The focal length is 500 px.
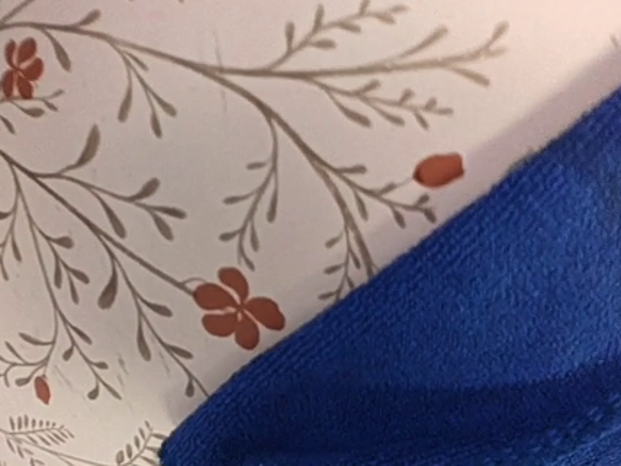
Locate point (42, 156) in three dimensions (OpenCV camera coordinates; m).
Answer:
(-0.062, -0.019, 0.103)

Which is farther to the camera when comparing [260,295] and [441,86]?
[260,295]

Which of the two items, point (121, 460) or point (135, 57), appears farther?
point (121, 460)

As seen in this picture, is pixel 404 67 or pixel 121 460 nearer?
pixel 404 67

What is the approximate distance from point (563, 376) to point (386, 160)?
50mm

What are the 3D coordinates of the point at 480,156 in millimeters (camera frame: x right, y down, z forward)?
(28, -13, 77)

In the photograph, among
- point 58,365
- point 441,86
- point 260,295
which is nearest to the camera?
point 441,86

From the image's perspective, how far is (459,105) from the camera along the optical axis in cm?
7.6

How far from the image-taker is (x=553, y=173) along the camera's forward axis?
7.0 centimetres

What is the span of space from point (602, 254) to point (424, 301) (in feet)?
0.103

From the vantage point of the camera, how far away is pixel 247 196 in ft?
0.301

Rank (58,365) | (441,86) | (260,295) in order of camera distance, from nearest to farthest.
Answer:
1. (441,86)
2. (260,295)
3. (58,365)

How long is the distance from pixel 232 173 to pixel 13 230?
68 millimetres

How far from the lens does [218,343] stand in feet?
0.341

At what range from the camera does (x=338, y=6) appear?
0.077 metres

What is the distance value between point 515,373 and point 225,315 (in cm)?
5.9

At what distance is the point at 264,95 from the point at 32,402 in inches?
4.86

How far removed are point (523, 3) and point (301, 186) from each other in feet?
0.162

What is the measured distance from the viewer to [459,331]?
3.24 inches

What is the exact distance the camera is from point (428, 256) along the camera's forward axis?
0.265 ft

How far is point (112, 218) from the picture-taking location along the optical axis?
0.336 ft

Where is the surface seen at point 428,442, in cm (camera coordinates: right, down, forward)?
(2.4, 4.1, 9.0)

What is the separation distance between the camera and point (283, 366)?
95 mm
